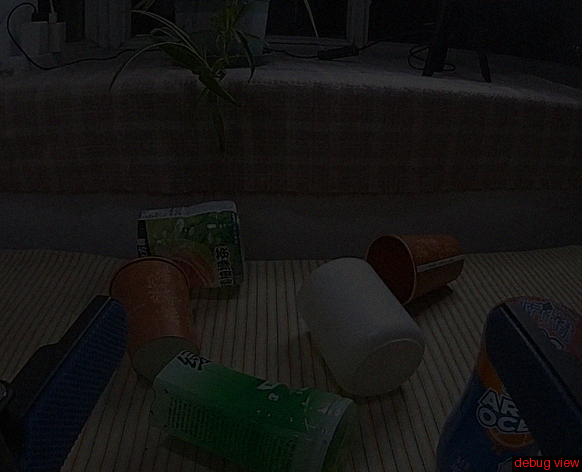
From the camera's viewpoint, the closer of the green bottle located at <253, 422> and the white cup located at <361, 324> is the green bottle.
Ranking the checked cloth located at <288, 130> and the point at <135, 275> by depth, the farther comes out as the checked cloth located at <288, 130>.
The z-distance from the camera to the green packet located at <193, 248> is 38 centimeters.
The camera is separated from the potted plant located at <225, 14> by 37 centimeters.
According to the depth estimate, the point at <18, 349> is 31 centimeters from the camera.
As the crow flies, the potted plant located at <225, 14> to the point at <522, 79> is 51 centimeters.
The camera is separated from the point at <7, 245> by 49 centimeters.
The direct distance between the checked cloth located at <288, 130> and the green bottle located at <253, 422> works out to 32 centimeters.
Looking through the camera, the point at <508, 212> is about 52 centimeters away.
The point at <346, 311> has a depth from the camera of 30 centimeters.
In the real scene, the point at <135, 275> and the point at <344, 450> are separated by 20 centimeters, point to point.
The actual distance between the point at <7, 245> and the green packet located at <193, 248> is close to 31 centimeters.
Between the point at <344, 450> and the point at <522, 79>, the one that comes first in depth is the point at <344, 450>.
